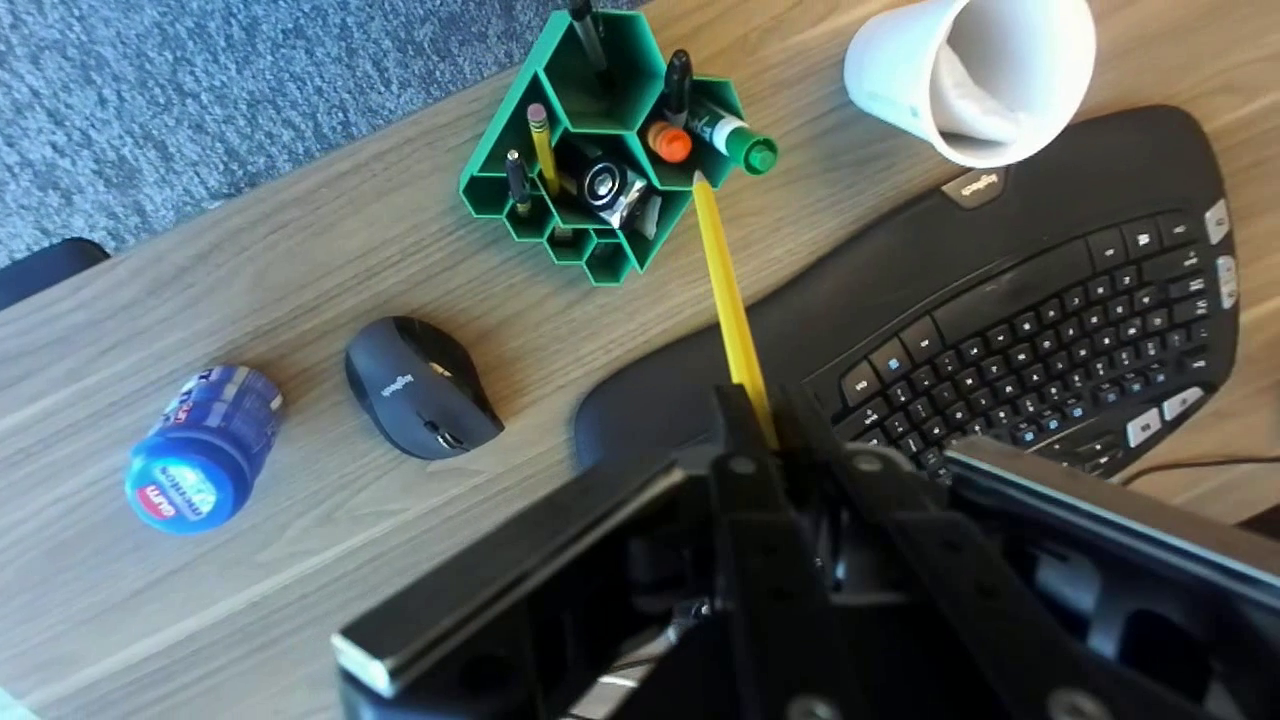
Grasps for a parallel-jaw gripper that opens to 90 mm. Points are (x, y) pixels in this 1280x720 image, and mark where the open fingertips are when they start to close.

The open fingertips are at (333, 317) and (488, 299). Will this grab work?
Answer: No

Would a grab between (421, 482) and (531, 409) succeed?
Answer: No

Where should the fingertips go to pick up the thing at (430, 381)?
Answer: [[368, 426], [480, 350]]

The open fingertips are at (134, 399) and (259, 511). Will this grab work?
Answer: Yes

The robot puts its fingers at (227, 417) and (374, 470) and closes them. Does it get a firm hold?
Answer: No

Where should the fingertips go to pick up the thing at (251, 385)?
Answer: [[124, 422], [276, 488]]

